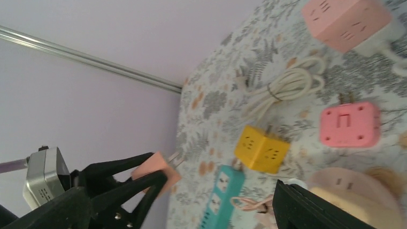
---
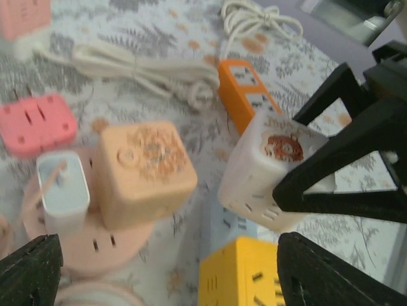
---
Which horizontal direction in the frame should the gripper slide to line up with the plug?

Left

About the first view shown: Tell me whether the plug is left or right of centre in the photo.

Right

